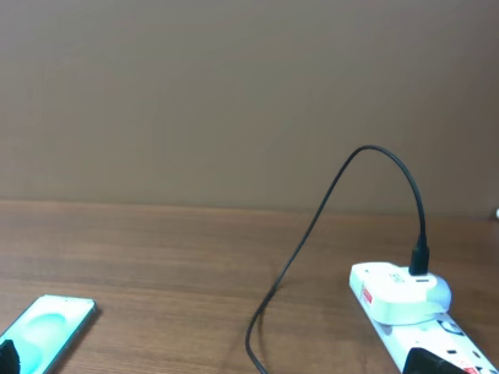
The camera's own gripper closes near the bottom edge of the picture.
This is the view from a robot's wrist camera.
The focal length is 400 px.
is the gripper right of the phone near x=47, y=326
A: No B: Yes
B

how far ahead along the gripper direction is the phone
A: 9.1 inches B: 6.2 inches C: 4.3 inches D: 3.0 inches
A

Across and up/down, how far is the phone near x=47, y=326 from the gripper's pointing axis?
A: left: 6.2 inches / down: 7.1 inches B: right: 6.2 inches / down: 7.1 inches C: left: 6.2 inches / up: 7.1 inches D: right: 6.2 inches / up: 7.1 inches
A

